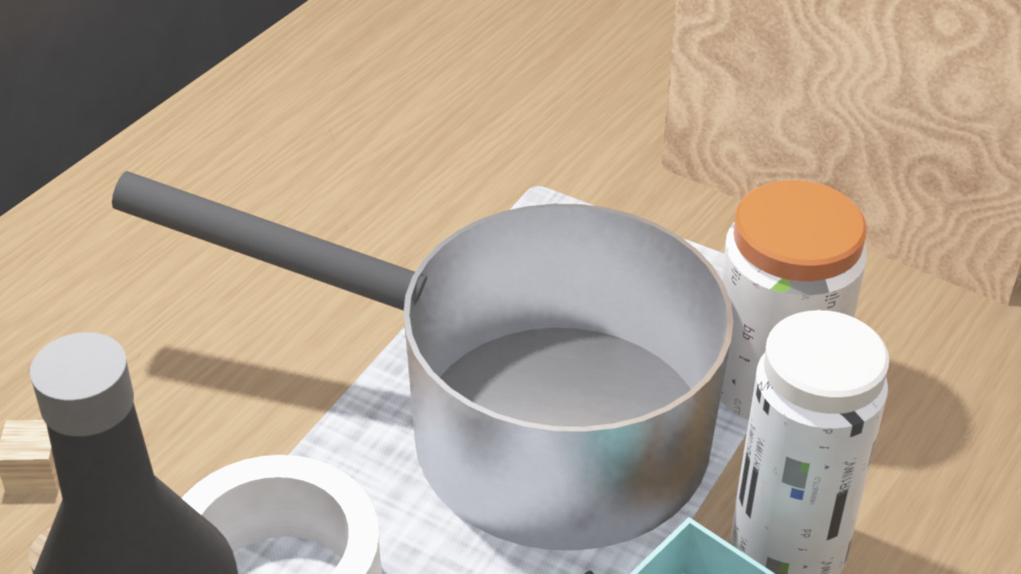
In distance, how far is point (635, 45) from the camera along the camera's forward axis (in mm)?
1175

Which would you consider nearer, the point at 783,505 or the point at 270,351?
the point at 783,505

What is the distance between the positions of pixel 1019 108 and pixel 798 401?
270 millimetres

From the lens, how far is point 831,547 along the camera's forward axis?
79.3 cm

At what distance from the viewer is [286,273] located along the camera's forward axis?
992mm

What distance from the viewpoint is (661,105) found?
1.122 metres

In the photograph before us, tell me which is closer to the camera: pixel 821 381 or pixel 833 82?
pixel 821 381

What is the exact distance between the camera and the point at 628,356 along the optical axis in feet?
3.066

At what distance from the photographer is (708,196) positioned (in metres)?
1.050

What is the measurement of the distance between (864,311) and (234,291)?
15.03 inches

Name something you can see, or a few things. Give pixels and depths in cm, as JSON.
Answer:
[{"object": "cube", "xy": [27, 458], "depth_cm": 84.4}, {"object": "jar", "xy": [786, 269], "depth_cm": 82.0}]

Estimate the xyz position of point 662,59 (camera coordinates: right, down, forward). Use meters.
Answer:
(0.110, -0.164, 1.163)

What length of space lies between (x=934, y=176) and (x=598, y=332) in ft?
0.718

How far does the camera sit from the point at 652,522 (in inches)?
33.10

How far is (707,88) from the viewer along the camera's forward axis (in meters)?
1.008

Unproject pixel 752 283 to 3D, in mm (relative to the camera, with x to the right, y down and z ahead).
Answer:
(125, -2, 834)

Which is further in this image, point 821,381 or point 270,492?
point 270,492

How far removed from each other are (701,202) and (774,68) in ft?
0.372
